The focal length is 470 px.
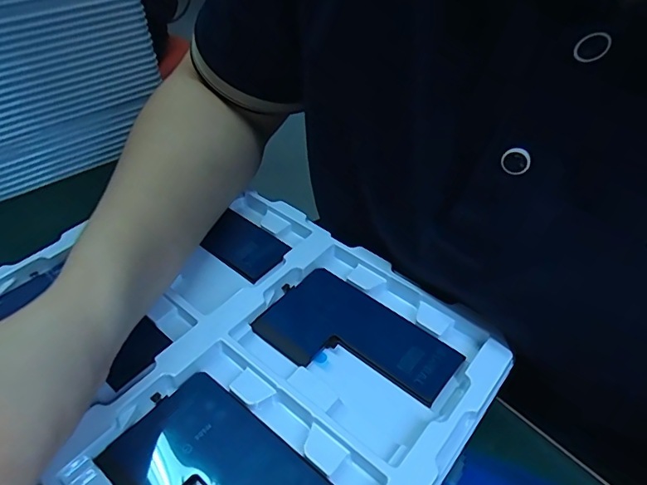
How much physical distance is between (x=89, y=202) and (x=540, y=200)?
38.4 cm

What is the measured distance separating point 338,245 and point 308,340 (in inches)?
2.97

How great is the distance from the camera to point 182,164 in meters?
0.295

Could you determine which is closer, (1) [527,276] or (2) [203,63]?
(1) [527,276]

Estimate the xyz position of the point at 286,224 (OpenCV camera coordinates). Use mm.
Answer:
(-27, -13, 344)

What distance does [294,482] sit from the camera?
0.218 meters

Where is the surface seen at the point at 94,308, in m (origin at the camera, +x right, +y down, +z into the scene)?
(-0.104, 0.030, 0.212)

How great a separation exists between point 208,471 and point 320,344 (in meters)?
0.089

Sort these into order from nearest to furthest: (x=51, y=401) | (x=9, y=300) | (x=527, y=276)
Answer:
(x=51, y=401) → (x=527, y=276) → (x=9, y=300)

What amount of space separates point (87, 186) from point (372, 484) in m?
0.349

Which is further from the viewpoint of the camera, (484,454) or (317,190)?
(317,190)

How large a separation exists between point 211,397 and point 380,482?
9.5 cm

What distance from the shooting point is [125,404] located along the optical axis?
23.8 cm

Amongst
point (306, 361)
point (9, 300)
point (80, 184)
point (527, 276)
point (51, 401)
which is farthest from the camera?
point (80, 184)

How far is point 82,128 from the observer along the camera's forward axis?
0.390m

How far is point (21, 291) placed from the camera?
300 millimetres

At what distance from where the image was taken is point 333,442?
0.230 meters

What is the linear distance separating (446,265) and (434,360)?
0.181 ft

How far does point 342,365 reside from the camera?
26.7cm

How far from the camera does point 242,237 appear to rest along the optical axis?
32.9 centimetres

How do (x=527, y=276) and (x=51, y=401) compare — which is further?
(x=527, y=276)

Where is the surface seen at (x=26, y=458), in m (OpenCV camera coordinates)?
(-0.111, 0.081, 0.175)

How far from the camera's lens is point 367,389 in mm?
258
